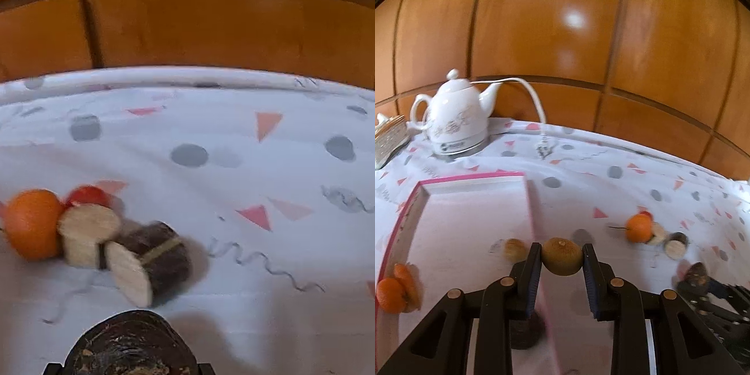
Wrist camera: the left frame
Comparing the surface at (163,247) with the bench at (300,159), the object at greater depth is the bench at (300,159).
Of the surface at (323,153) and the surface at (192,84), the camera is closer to the surface at (323,153).
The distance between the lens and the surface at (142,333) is 0.100 metres.
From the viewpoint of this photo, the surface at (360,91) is 0.408 metres away.
